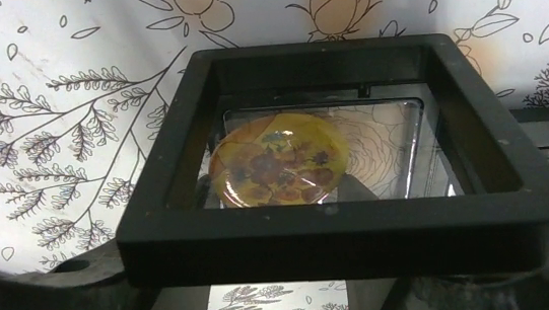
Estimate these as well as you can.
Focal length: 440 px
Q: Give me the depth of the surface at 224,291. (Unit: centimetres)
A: 21.1 cm
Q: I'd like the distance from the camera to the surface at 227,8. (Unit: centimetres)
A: 11.5 cm
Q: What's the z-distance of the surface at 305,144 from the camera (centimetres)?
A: 12.1 cm
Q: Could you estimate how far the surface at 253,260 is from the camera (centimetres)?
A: 7.0 cm
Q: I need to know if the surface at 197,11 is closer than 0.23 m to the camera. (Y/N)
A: Y
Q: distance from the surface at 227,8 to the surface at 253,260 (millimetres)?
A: 72 mm
